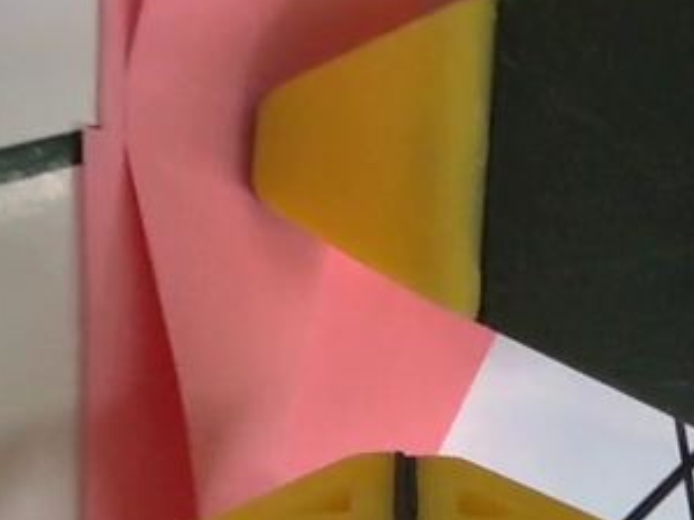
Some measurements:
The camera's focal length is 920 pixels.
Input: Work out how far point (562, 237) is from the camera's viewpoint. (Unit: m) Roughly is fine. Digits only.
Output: 0.10
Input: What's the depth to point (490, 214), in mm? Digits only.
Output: 97
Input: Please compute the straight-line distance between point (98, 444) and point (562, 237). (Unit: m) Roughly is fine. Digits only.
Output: 0.06
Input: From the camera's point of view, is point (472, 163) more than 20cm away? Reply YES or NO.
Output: NO
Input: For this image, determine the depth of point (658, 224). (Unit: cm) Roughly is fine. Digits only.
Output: 9
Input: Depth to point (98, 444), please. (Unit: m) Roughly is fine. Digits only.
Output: 0.11
